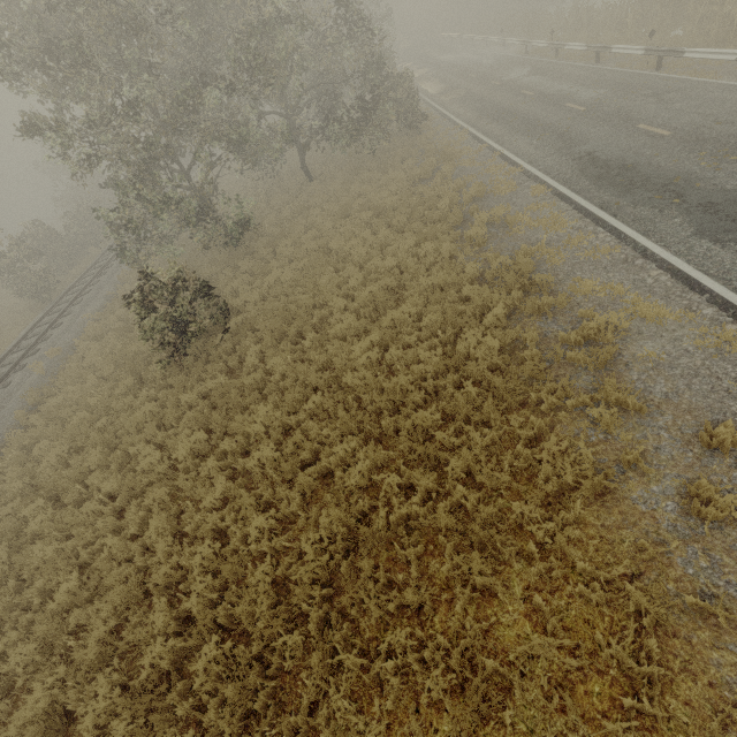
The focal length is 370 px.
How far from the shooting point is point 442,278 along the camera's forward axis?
32.8 ft

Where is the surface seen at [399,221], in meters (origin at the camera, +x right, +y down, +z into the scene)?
(1.18, -5.67, 14.22)

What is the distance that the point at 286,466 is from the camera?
739cm

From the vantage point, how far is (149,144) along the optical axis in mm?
12414

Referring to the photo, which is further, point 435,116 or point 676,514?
point 435,116

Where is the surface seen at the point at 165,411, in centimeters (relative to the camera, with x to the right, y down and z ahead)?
(-606, 129, 1099)

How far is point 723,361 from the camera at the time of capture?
6.23 metres

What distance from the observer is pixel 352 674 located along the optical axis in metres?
4.90

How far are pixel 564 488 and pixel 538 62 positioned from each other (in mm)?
29027

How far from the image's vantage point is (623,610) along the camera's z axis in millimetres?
4617

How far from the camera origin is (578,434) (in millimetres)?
6254

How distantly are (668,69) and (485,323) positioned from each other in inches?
670

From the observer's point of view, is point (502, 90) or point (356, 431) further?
point (502, 90)

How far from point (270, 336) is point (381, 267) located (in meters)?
4.26

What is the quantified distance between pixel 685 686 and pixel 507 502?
8.68ft

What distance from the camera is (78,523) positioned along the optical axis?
8.52 meters

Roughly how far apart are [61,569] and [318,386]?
639 cm

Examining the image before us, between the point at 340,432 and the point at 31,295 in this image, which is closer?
the point at 340,432

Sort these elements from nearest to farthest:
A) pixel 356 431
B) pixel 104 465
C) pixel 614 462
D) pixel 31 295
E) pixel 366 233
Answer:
pixel 614 462 → pixel 356 431 → pixel 104 465 → pixel 366 233 → pixel 31 295

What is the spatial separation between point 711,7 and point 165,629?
96.7 feet

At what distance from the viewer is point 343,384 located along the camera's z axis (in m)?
9.04

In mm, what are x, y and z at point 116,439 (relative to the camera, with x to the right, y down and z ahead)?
(-7148, 2012, 10469)

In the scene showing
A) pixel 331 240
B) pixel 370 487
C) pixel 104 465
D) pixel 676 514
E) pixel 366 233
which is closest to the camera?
pixel 676 514
